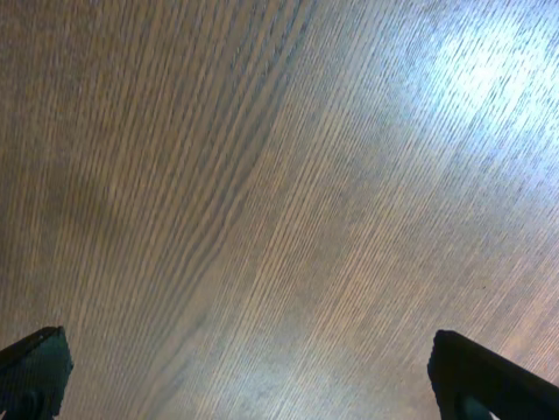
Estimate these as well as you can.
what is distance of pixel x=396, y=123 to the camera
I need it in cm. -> Approximately 19.4 centimetres
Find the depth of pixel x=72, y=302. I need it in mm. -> Approximately 190 millimetres
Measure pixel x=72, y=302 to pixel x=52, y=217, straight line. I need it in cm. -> Approximately 5.0 centimetres
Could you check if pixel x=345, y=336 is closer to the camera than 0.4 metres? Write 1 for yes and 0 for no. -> 1
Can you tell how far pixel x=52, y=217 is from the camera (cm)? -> Approximately 17.0 centimetres
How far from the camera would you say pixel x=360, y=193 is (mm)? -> Approximately 205 millimetres
